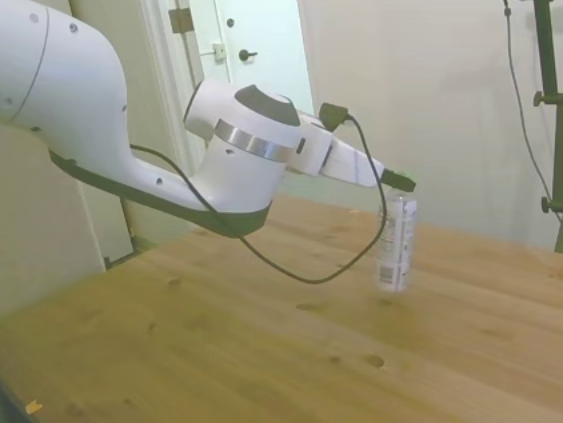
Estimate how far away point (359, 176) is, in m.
0.69
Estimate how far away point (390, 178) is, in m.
0.79
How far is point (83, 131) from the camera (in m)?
0.48
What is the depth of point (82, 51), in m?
0.46
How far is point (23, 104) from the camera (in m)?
0.44
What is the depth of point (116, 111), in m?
0.49
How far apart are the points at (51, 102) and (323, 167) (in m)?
0.34
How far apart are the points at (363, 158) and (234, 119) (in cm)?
18.0
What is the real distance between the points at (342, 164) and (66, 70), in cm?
34.5
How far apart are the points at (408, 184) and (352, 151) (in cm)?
16.2
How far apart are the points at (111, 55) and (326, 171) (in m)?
0.30
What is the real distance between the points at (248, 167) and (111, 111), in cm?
16.8
